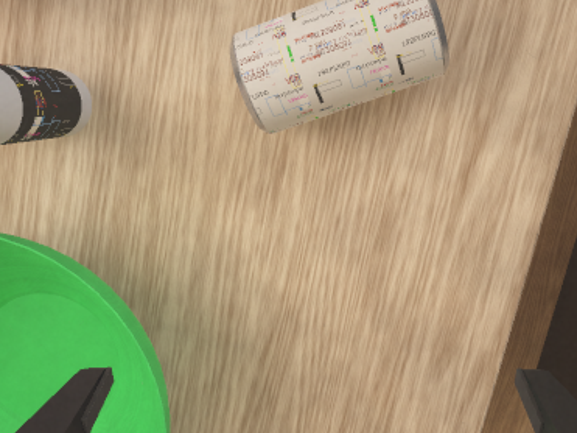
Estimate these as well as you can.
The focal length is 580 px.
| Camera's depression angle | 76° |
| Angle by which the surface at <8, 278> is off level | 39° |
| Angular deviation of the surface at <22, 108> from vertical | 0° |
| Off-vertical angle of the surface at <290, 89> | 68° |
